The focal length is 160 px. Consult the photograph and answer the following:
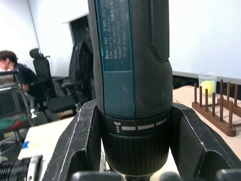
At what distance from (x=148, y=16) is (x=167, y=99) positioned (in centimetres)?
3.7

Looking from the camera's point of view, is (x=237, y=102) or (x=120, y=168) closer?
(x=120, y=168)

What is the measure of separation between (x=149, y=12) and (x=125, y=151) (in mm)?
62

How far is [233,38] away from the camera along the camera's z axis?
77.4 cm

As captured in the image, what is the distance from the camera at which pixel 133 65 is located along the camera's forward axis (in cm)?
6.6

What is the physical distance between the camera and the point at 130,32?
6.3cm

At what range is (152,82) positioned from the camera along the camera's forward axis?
0.068m

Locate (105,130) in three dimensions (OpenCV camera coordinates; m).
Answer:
(-0.007, 0.019, 0.078)

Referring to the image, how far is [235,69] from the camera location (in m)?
0.776

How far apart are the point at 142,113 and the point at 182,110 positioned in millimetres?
21

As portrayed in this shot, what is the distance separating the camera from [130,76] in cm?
6.7

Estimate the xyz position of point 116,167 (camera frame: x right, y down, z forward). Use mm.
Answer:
(-2, 41, 86)

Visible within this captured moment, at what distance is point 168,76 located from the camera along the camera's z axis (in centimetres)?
7.3

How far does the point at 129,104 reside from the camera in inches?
2.72

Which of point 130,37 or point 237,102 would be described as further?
point 237,102

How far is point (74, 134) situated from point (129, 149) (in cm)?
2.8

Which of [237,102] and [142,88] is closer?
[142,88]
